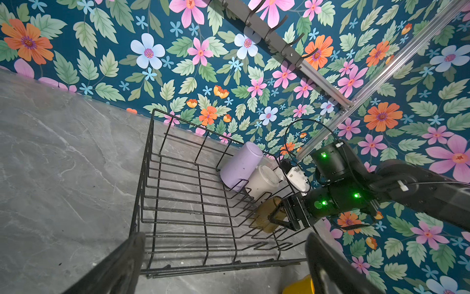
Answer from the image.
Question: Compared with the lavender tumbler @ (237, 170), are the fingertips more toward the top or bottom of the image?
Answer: Bottom.

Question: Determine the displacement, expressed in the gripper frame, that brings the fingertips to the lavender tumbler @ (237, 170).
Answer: Right 3.9 cm, down 17.8 cm, forward 33.5 cm.

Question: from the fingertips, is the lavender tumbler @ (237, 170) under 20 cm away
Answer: No.

